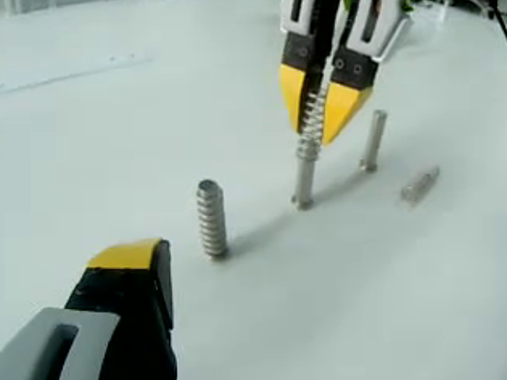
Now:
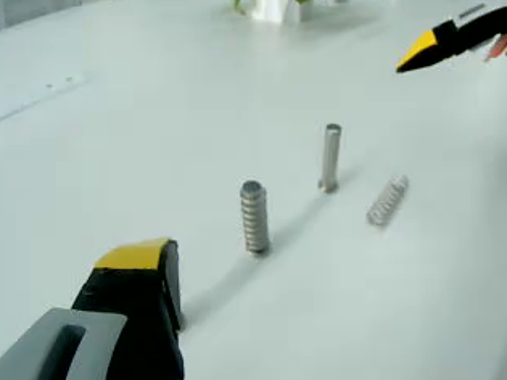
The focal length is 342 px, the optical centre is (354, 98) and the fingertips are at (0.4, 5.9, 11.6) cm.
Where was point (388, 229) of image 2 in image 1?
[417, 208]
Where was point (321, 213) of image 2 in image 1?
[356, 191]
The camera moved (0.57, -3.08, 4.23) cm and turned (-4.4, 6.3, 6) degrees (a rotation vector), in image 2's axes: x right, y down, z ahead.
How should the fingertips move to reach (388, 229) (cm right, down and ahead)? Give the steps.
Same point in image 1: (417, 208)
Lens distortion: small
With the camera's turn undone = (417, 208) rotated by (4.4, -6.3, -6) degrees = (387, 173)
Shift in y = 173 − 229 = -56 px
Pixels from centre = 173 − 98 = 75 px
Depth = (focal length × move down − pixels from centre × move ahead) ÷ shift = (342 × (-3.08) − 75 × 4.23) ÷ (-56) = (-1053.36 − 317.25) ÷ (-56) = -1370.61 ÷ (-56) = 24.5 cm
Right of the camera ≈ 2.6 cm
Down from the camera ≈ 9.9 cm
Offset = (right, down, depth) − fingertips = (2.6, 9.9, 24.5) − (0.4, 5.9, 11.6) = (2.2, 4.0, 12.9) cm
Would closing now pinch that exact spot? no
